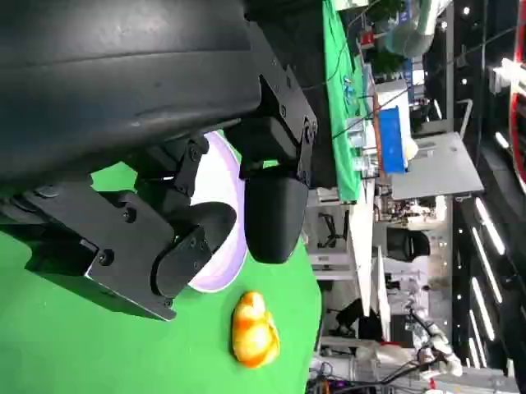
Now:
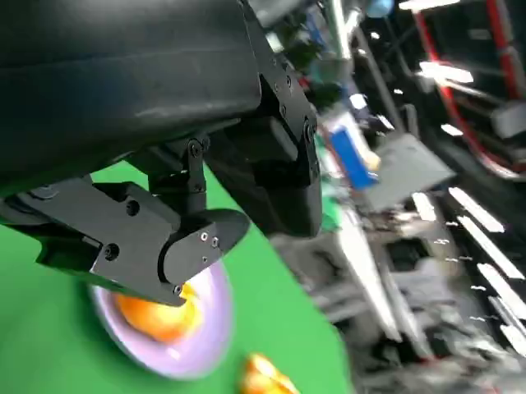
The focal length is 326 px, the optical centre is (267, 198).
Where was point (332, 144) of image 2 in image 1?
[378, 120]
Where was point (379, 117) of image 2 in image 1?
[434, 104]
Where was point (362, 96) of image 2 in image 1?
[424, 73]
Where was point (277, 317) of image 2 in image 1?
[275, 263]
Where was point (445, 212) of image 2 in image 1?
[455, 216]
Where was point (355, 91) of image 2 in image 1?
[420, 66]
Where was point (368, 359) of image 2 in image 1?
[333, 322]
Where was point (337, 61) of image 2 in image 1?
[415, 34]
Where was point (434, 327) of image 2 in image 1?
[401, 315]
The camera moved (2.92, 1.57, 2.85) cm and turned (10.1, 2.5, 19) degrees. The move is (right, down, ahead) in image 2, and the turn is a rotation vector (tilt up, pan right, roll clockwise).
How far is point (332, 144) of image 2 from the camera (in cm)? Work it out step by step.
Same point in image 1: (378, 120)
Lens distortion: small
With the camera's turn undone = (378, 120) rotated by (-10.1, -2.5, -19) degrees = (338, 151)
Disparity in y = 151 - 144 = 7 px, too small to triangulate
Depth by eye ≈ 106.9 cm
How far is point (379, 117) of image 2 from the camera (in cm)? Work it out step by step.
Same point in image 1: (434, 104)
Lens distortion: small
With the camera's turn undone = (434, 104) rotated by (-10.1, -2.5, -19) degrees = (382, 121)
Disparity in y = 121 - 117 = 4 px, too small to triangulate
Depth by eye ≈ 489.9 cm
